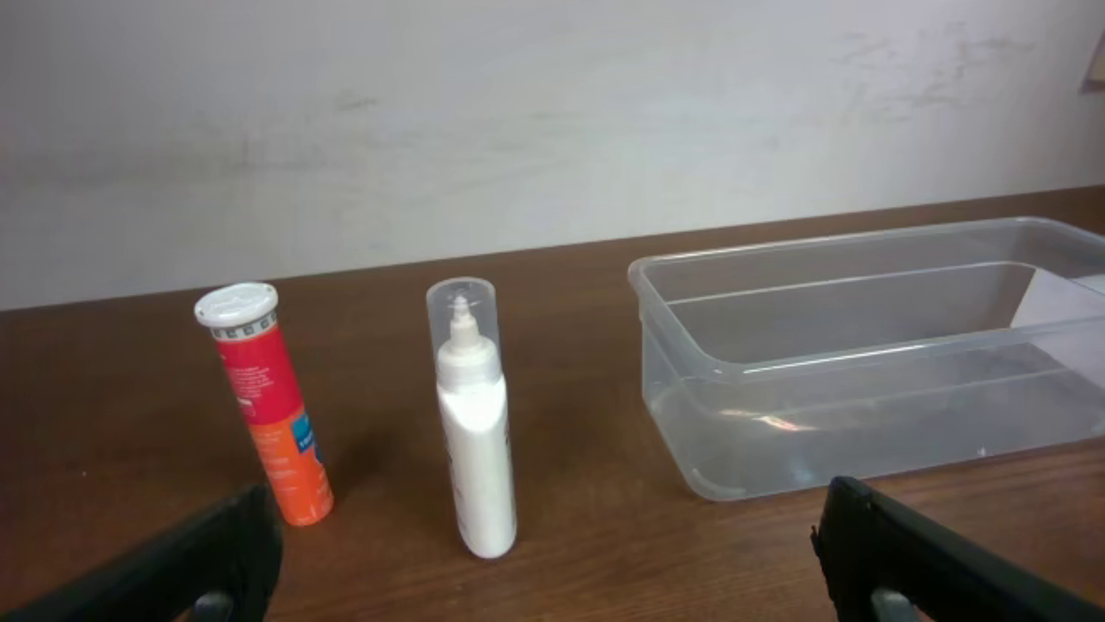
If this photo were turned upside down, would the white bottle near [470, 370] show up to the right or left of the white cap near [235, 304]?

left

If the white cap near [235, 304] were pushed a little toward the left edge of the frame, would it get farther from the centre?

yes

